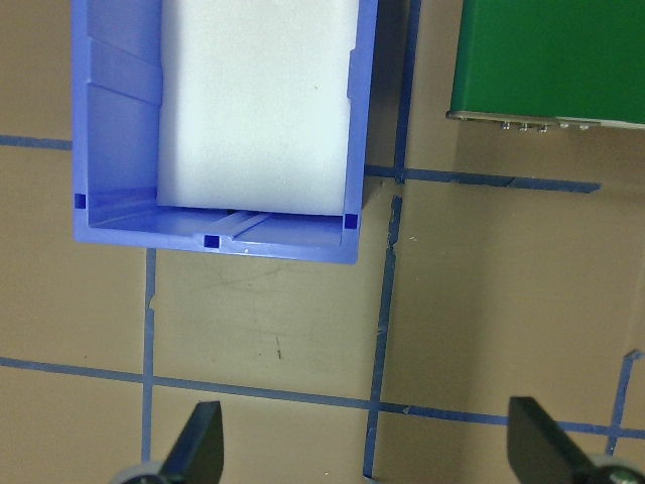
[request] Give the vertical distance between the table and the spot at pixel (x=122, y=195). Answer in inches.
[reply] 3.7
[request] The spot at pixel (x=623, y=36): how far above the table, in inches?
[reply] 2.6
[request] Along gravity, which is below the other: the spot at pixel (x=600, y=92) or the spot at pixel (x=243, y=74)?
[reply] spot at pixel (x=243, y=74)
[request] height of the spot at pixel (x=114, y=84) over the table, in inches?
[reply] 4.2
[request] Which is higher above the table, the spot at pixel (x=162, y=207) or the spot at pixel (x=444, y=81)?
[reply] spot at pixel (x=162, y=207)
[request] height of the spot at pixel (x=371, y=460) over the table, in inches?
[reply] 0.0
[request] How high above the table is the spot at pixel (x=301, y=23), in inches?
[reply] 1.2
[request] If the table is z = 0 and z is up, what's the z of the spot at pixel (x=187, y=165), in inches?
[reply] 1.4
